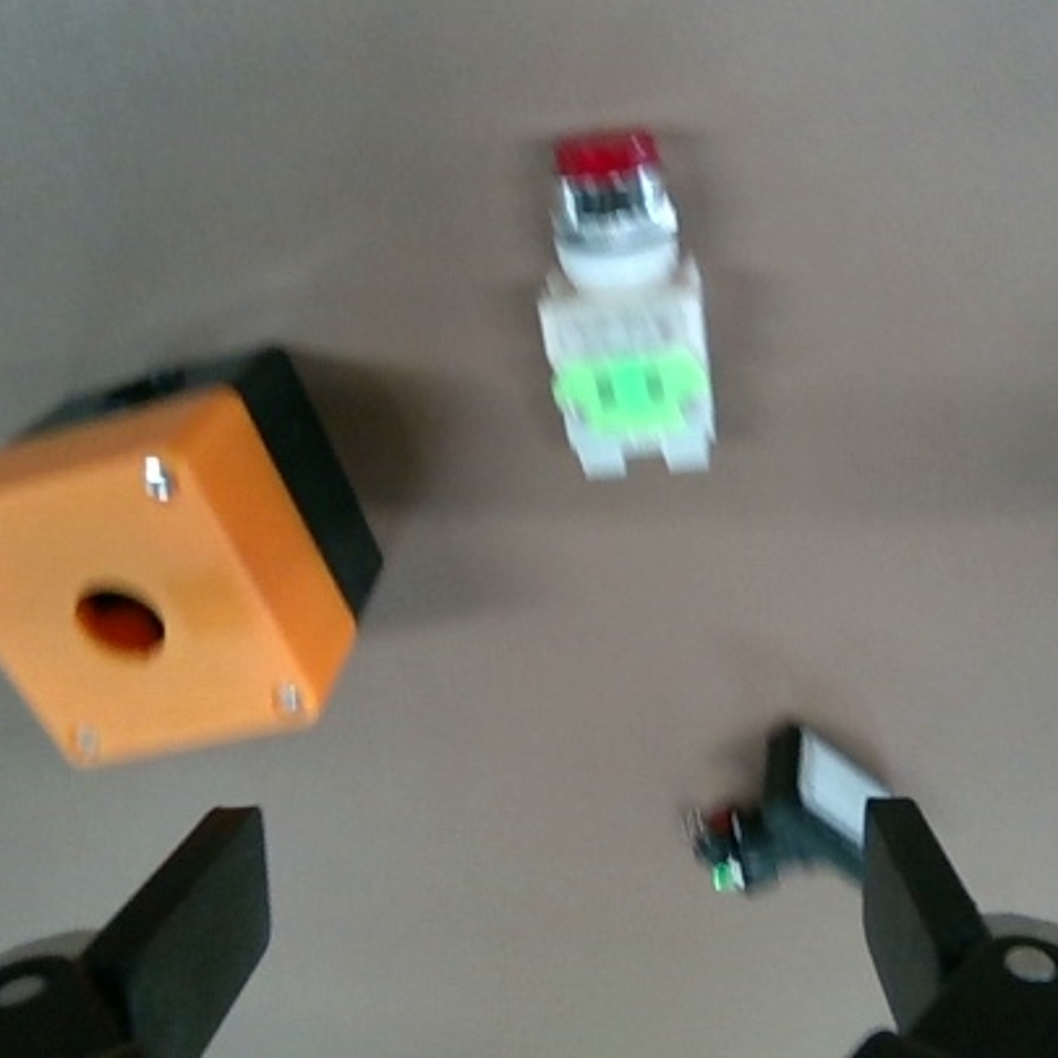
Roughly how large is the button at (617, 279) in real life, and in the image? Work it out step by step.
True span: about 7.9 cm
Edges: (604, 133), (635, 458)
Span in pixels = sqrt((635 - 604)^2 + (458 - 133)^2) = 326 px
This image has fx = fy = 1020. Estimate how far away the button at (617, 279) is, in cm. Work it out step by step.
Depth = focal length * true span / span in pixels = 1020 * 7.9 / 326 = 24.7 cm
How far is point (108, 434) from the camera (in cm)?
23.8
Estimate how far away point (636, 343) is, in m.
0.236
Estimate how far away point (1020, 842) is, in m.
0.343
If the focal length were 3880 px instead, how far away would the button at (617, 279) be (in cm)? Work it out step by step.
Depth = focal length * true span / span in pixels = 3880 * 7.9 / 326 = 94.0 cm
